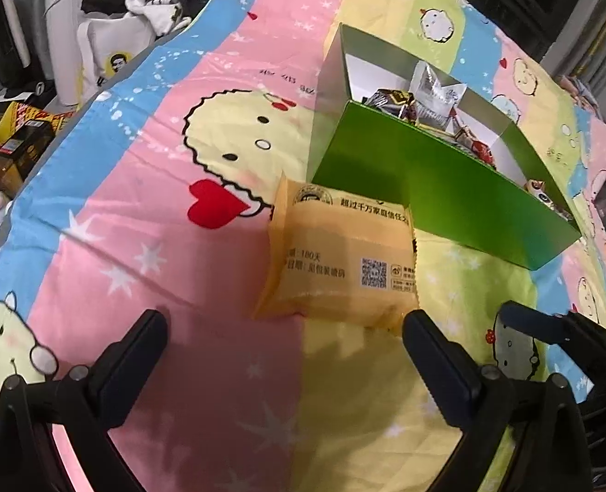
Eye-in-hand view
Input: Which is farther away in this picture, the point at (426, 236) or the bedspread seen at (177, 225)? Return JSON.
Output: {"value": "point at (426, 236)"}
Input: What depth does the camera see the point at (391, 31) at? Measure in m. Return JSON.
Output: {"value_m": 0.361}
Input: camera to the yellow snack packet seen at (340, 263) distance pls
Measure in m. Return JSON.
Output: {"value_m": 0.130}
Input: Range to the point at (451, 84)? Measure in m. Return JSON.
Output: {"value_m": 0.264}
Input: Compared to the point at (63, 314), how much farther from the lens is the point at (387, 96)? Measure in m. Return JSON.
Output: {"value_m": 0.118}
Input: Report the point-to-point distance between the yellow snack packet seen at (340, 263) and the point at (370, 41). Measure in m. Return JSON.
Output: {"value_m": 0.259}
